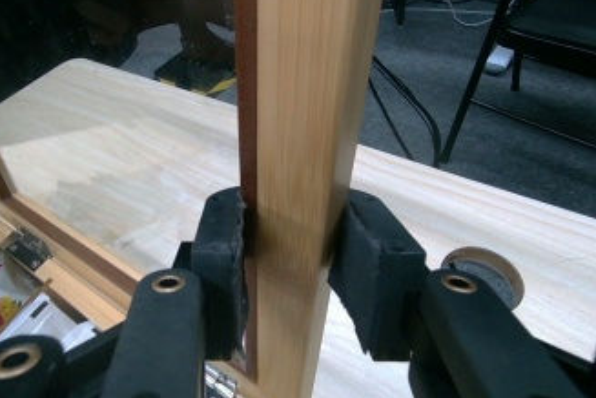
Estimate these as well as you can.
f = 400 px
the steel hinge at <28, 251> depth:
23.6 cm
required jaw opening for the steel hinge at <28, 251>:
2.0 cm
